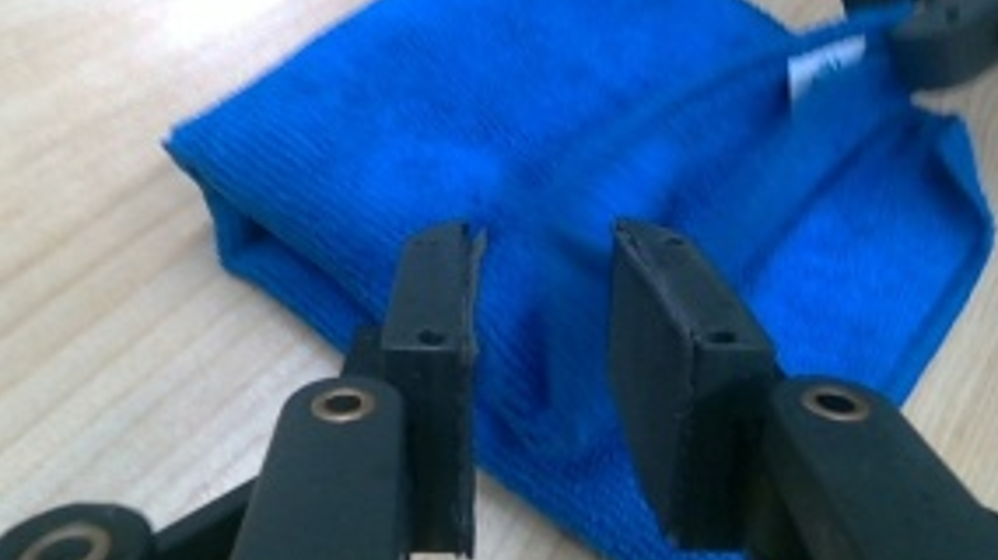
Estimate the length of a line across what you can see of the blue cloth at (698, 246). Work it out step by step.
Actual size ~ 14.3 cm
Opposite edges: (363, 12), (905, 391)
Size in the image = sqrt((905 - 363)**2 + (391 - 12)**2) = 661 px
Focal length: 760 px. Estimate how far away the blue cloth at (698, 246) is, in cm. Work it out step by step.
Distance = focal length * actual size / size in the image = 760 * 14.3 / 661 = 16.4 cm
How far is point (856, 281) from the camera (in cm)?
17.3
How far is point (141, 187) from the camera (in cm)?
17.7
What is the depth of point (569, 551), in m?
0.14
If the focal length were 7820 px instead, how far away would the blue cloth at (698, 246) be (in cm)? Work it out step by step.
Distance = focal length * actual size / size in the image = 7820 * 14.3 / 661 = 169.2 cm
